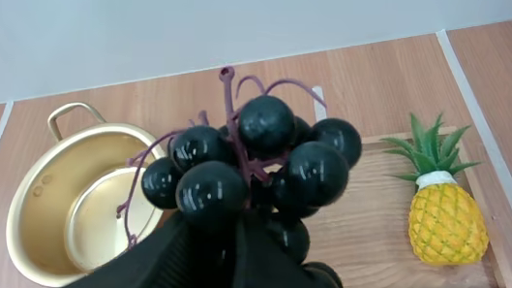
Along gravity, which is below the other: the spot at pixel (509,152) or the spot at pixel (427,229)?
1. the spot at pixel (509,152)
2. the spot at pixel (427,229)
1
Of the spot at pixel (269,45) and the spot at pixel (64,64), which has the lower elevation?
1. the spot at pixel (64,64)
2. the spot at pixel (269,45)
2
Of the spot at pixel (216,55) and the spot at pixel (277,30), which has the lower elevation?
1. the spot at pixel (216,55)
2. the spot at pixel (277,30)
1
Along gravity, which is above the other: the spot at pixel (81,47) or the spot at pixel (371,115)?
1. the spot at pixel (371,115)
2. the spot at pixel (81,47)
2
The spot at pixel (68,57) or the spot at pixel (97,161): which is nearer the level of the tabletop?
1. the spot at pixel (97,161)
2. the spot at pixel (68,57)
1
